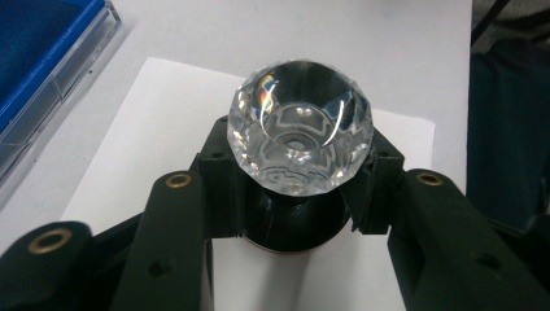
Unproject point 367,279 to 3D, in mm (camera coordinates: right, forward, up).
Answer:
(37, 112, -49)

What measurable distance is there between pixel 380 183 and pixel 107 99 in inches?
5.23

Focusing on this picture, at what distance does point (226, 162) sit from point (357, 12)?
0.465ft

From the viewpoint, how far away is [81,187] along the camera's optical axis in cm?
12.1

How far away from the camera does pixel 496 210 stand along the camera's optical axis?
0.19 meters

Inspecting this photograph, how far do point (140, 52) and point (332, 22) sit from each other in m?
0.11

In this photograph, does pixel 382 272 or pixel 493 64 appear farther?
pixel 493 64

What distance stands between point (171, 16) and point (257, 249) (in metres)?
0.14

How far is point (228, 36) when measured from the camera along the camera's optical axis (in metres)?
0.16

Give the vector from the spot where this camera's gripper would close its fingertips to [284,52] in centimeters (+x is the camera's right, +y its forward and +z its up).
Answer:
(0.0, 4.6, 5.2)

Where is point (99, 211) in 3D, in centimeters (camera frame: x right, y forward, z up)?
(-7.4, 11.7, -2.3)

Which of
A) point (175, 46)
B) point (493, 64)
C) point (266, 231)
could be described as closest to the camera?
point (266, 231)

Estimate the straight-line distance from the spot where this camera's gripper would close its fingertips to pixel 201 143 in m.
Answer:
0.04

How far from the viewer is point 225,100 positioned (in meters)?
0.14

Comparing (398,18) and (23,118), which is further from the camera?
(398,18)

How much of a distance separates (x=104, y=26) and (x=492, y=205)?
260mm

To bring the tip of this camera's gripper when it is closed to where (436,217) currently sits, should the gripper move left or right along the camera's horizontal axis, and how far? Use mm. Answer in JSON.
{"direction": "right", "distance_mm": 29}

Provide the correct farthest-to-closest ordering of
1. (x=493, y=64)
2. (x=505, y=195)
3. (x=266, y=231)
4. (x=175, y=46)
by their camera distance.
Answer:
(x=493, y=64)
(x=505, y=195)
(x=175, y=46)
(x=266, y=231)

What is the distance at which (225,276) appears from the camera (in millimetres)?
110

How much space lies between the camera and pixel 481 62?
10.03 inches

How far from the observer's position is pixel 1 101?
0.12 m

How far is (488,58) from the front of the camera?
259mm

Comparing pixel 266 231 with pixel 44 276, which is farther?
pixel 266 231

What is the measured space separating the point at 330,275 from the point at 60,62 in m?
0.15

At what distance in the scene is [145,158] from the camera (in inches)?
5.00

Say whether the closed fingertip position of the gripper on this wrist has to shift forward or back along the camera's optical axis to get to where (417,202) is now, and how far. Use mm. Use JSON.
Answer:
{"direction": "back", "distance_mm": 44}

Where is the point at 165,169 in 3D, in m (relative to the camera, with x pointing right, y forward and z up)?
(-0.049, 0.125, -0.006)
